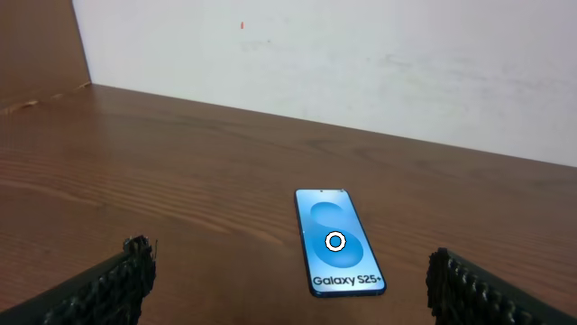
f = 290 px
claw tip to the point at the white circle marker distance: 23.8 cm.
